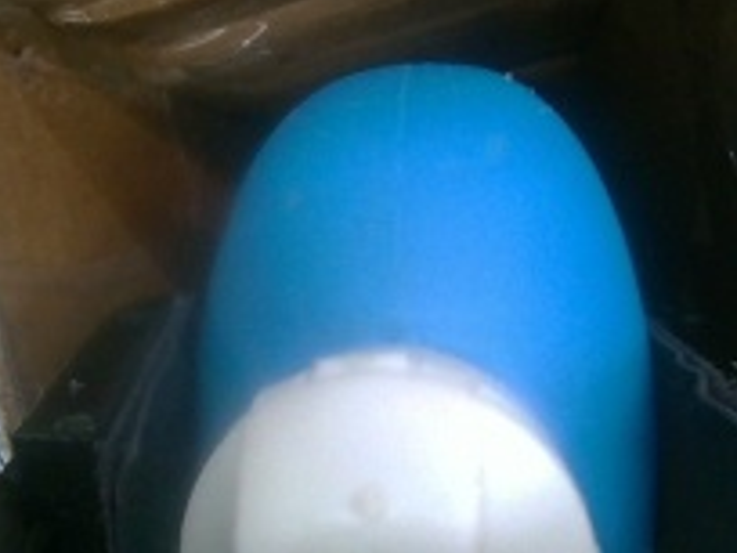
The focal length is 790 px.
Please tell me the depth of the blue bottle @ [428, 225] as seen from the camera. About 3.0 in
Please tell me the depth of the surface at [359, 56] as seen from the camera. About 6.8 in
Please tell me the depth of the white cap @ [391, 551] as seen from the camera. About 2.4 in
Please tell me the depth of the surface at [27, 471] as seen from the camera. About 2.7 in
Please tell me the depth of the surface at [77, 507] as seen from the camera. About 2.7 in
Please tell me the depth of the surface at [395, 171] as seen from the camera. About 3.1 in
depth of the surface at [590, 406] About 3.1 in
